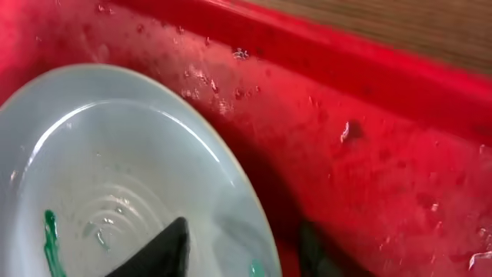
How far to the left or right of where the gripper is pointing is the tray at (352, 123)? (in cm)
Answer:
right 4.1 cm
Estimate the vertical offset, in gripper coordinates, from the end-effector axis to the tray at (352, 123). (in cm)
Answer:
up 3.7 cm
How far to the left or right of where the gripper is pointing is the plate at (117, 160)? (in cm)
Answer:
left 6.3 cm
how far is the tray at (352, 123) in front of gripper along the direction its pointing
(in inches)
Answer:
0.6 in
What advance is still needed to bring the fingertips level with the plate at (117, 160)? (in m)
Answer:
0.035 m
